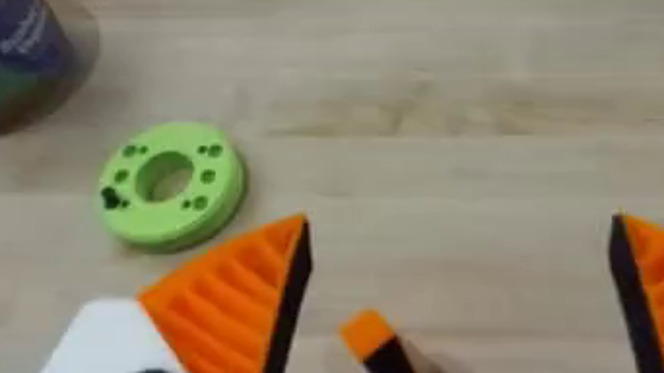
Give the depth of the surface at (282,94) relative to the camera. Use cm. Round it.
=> 50
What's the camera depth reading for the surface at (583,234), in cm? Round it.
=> 39
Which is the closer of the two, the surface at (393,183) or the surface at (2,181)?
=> surface at (393,183)
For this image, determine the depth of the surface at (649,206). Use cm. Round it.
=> 39
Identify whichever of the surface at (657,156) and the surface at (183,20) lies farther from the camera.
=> surface at (183,20)
